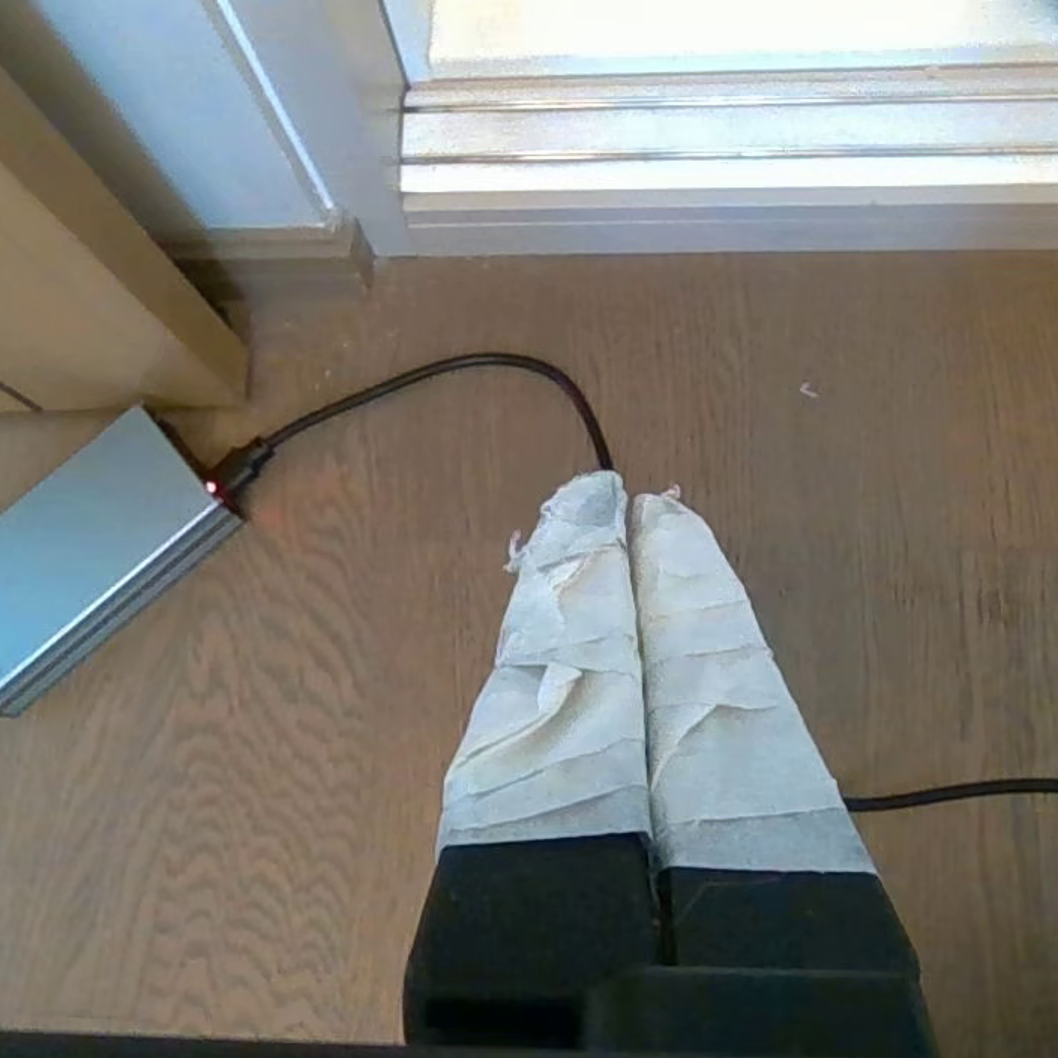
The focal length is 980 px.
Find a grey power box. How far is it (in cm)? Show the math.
Location: (120, 522)
Edges: (16, 503), (116, 628)
Span in the image = sqrt((116 - 16)^2 + (628 - 503)^2) = 160 px
Physical span ≈ 11.3 cm
Depth = focal length * physical span / span in the image = 980 * 11.3 / 160 = 69.2 cm
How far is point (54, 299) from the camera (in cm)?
56.4
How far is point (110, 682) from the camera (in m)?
0.712
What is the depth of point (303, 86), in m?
0.576
